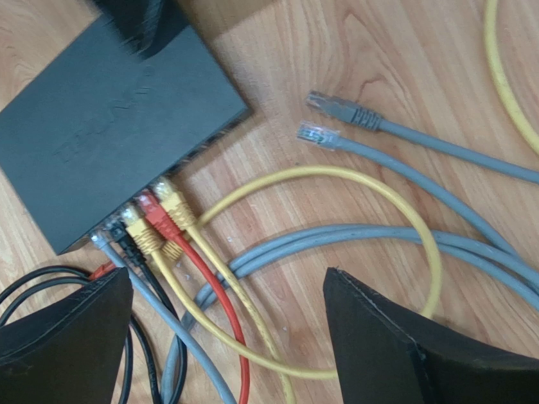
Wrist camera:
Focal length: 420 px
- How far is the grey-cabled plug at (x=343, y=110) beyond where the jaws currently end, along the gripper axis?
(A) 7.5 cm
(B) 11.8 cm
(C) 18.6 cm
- B
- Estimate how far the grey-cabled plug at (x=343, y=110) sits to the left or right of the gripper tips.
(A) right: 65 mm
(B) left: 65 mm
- A
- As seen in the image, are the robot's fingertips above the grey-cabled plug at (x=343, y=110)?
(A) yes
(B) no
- B
